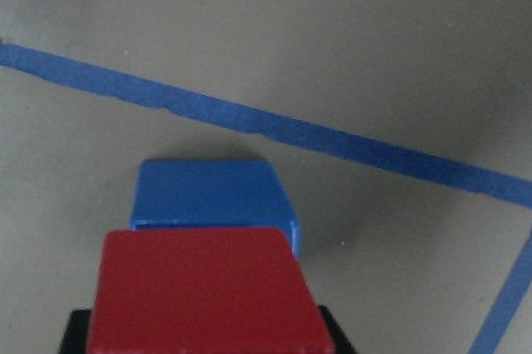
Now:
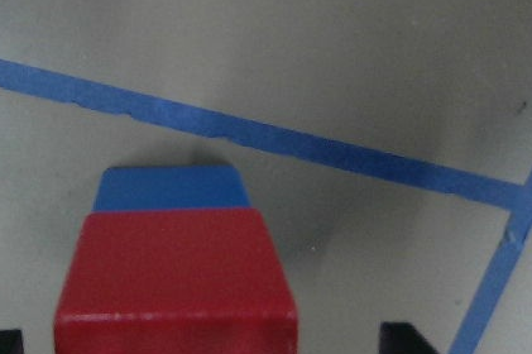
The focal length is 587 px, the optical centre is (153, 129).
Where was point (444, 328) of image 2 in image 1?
[467, 324]
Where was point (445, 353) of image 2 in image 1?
[466, 352]
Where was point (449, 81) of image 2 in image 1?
[482, 83]
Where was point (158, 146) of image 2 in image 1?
[195, 140]
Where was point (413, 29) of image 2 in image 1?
[450, 31]
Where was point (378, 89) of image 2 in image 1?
[412, 89]
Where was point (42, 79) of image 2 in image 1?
[84, 72]
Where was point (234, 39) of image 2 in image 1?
[273, 37]
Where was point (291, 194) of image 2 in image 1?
[323, 189]
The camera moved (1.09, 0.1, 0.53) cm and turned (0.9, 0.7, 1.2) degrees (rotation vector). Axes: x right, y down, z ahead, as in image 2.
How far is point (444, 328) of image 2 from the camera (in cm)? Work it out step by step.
Same point in image 1: (467, 324)
Lens distortion: small
With the camera's turn undone = (467, 324) rotated by (-0.9, -0.7, -1.2) degrees = (464, 326)
Parallax in x = 464 - 444 = 20 px
Pixels from centre = 464 - 153 = 311 px
Depth = (focal length * move right - pixels from centre * move ahead) / parallax = (587 * 1.09 - 311 * 0.53) / 20 = (639.83 - 164.83) / 20 = 475 / 20 = 23.8 cm
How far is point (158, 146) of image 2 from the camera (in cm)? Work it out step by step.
Same point in image 1: (195, 140)
Lens distortion: small
With the camera's turn undone = (195, 140) rotated by (-0.9, -0.7, -1.2) degrees = (188, 148)
Parallax in x = 188 - 158 = 30 px
Pixels from centre = 188 - 153 = 35 px
Depth = (focal length * move right - pixels from centre * move ahead) / parallax = (587 * 1.09 - 35 * 0.53) / 30 = (639.83 - 18.55) / 30 = 621.28 / 30 = 20.7 cm
